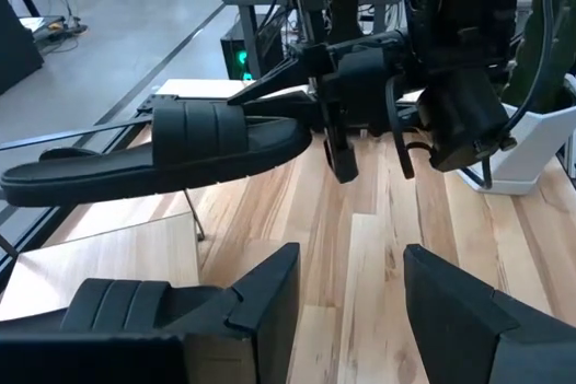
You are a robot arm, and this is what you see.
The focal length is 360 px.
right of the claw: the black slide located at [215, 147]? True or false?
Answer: false
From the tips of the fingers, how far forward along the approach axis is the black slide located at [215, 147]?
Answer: The approach depth from the fingertips to the black slide located at [215, 147] is about 0.179 m.
